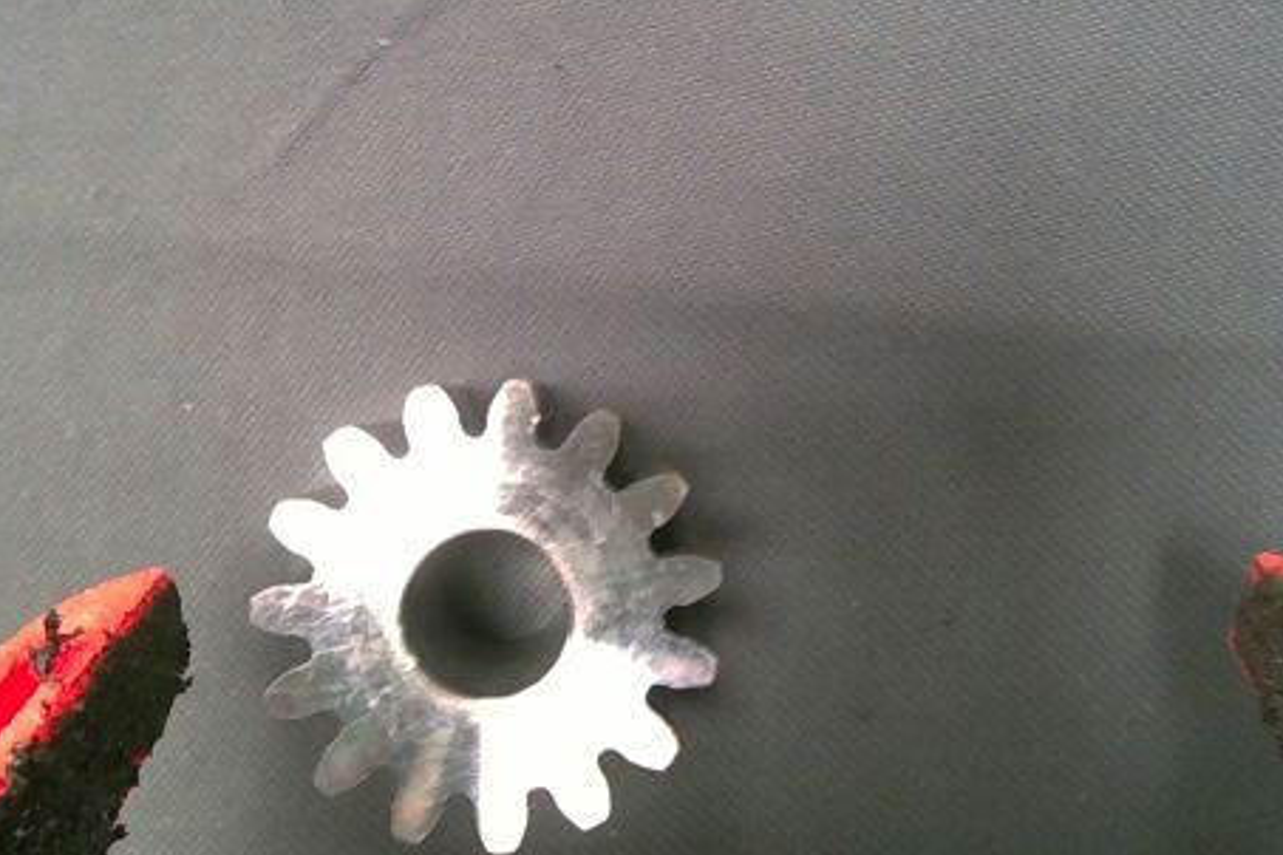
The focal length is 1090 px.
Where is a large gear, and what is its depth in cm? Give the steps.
Position in the image: (488, 751)
Edges: (485, 426), (485, 845)
Size in the image = 845 − 426 = 419 px
Actual size ≈ 3.8 cm
Depth = focal length × actual size ÷ size in the image = 1090 × 3.8 ÷ 419 = 9.9 cm
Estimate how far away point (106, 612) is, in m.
0.09
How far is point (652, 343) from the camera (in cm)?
12.1
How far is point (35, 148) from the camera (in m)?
0.12
